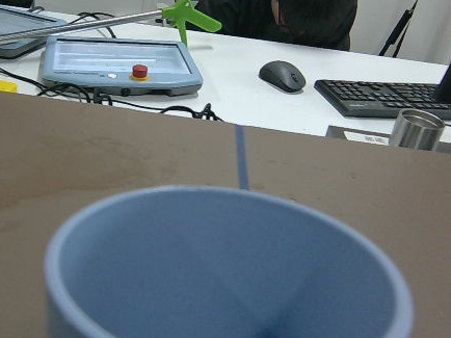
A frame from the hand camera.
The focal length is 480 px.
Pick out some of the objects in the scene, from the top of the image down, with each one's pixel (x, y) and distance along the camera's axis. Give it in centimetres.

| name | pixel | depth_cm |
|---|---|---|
| black computer mouse | [285, 76] | 98.6 |
| silver metal cup | [417, 129] | 62.4 |

